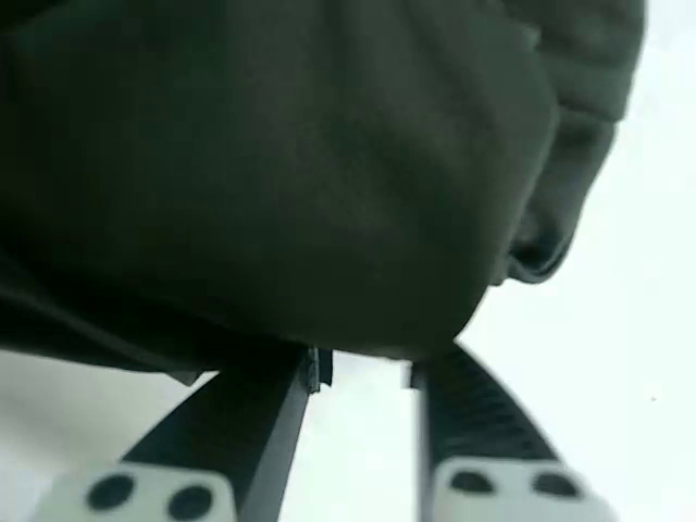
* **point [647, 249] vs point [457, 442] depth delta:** 22 mm.
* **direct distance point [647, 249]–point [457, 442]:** 61 mm.
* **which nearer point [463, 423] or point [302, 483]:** Point [463, 423].
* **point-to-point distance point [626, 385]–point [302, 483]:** 107 mm.
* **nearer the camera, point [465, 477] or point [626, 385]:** Point [465, 477].
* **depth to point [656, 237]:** 106 mm.
